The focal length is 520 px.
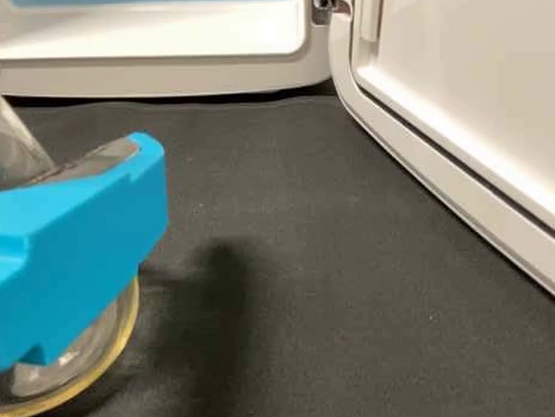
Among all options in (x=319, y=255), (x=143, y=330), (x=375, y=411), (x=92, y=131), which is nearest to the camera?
(x=375, y=411)

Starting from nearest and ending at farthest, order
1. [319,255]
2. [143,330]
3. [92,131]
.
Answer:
[143,330]
[319,255]
[92,131]

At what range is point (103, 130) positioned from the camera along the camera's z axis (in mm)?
311

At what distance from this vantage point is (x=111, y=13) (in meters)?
0.37

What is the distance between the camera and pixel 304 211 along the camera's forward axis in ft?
0.81

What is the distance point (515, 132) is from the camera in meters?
0.19

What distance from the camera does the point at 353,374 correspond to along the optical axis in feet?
0.58

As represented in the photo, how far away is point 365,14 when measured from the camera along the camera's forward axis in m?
0.26

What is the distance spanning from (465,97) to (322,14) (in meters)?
0.12

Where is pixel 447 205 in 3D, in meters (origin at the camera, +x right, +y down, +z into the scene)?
(0.080, -0.001, 0.243)

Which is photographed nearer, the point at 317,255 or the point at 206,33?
the point at 317,255

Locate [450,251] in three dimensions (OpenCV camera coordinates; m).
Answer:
(0.074, 0.019, 0.220)

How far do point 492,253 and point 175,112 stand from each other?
0.662 ft

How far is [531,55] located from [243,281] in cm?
13.4

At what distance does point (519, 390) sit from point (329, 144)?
161 millimetres

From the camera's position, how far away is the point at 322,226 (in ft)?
0.78

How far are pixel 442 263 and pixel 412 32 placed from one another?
104 mm

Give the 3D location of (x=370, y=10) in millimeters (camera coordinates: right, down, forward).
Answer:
(45, -94, 252)

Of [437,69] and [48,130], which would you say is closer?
[437,69]

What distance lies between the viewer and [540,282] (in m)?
0.20

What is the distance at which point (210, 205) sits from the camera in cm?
25.3

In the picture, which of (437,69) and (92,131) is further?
(92,131)

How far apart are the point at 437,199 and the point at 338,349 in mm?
99
